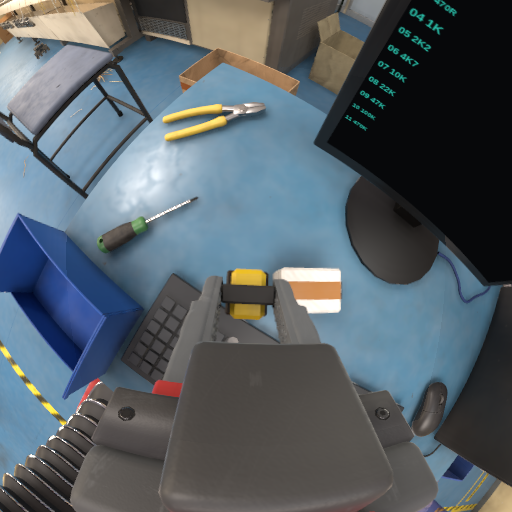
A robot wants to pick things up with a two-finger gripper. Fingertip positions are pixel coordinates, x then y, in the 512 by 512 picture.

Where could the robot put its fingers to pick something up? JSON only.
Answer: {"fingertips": [[144, 210], [153, 235]]}

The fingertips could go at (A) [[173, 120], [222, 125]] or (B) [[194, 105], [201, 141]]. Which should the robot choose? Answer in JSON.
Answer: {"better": "B", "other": "too_narrow"}

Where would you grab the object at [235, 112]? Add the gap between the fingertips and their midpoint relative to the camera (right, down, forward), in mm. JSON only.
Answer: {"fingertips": [[208, 103], [221, 135]], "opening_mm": 80, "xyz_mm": [-69, -227, 351]}

